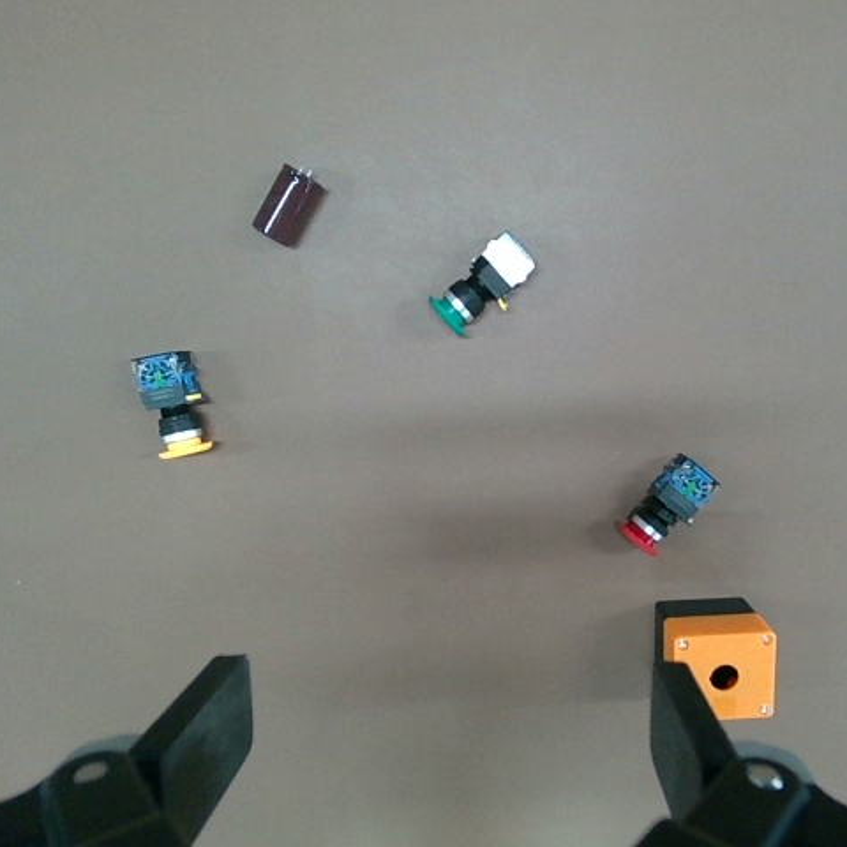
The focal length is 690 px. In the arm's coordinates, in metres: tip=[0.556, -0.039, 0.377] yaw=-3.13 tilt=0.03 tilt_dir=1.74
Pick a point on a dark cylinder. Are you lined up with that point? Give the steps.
Dark cylinder: at (283, 216)
Where the gripper would land: (481, 430)
Error right in the image ≈ -0.138 m
Error up in the image ≈ 0.161 m
Image right, in the arm's axes = (cos(yaw), sin(yaw)) = (cos(-3.13), sin(-3.13)) = (-1.000, -0.012)
Image up, in the arm's axes = (-sin(yaw), cos(yaw)) = (0.012, -1.000)
Move = error right × image right + error up × image up = -0.138 × (-1.000, -0.012) + 0.161 × (0.012, -1.000) = (0.140, -0.159) m
Goal = tip + move = (0.556, -0.039) + (0.140, -0.159) = (0.696, -0.198) m
Length of the move = √(0.140² + (-0.159)²) = 0.212 m
Lined up (within 0.02 m)? 0.212 ≥ 0.02, so no
